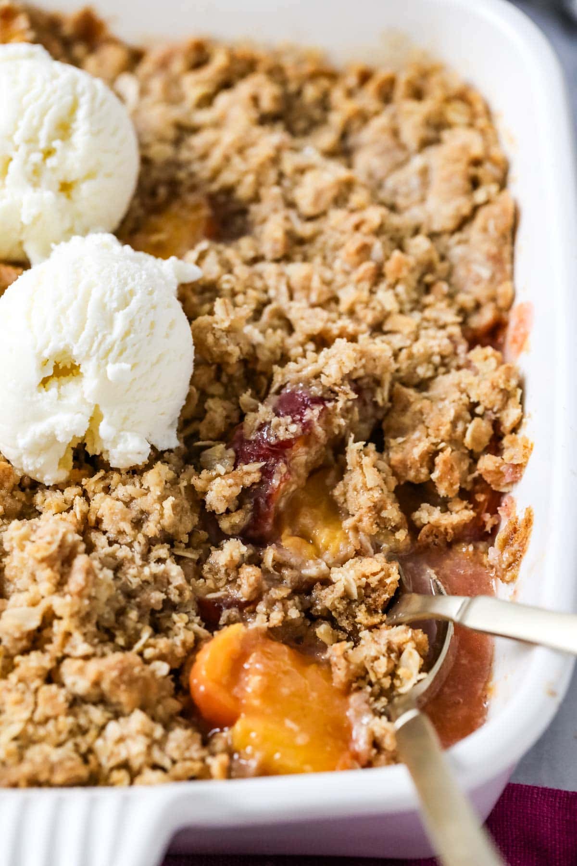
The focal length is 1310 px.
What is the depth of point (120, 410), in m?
0.337
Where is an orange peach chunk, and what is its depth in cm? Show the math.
Position in the image: (273, 704)
Edge pixels: (202, 649), (351, 766)
Size in the image = √((351 − 202)² + (766 − 649)²) = 189 px
Actual size ≈ 4.5 cm
Distance from the camera = focal length × actual size / size in the image = 1310 × 4.5 / 189 = 31.2 cm
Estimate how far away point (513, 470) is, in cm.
35.4
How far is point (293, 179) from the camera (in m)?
0.406
